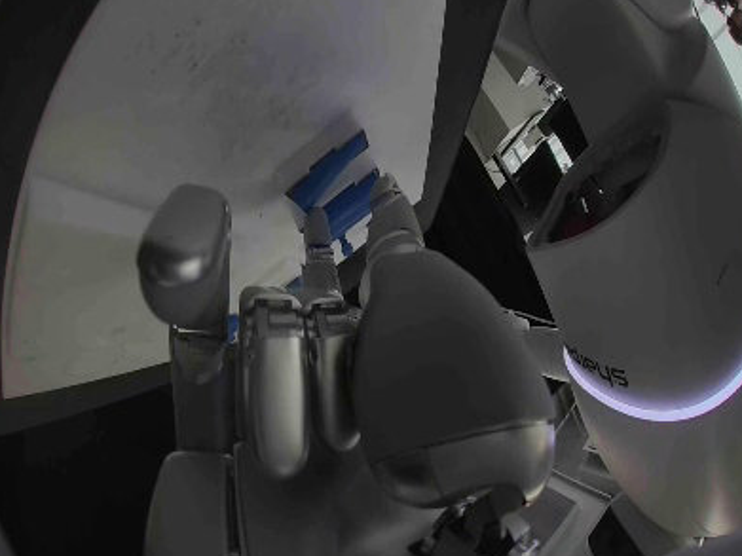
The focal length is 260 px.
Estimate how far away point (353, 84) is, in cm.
12.1
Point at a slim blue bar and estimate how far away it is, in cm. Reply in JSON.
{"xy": [333, 164], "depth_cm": 14.1}
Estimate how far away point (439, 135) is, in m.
0.250
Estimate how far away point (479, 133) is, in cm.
139.6
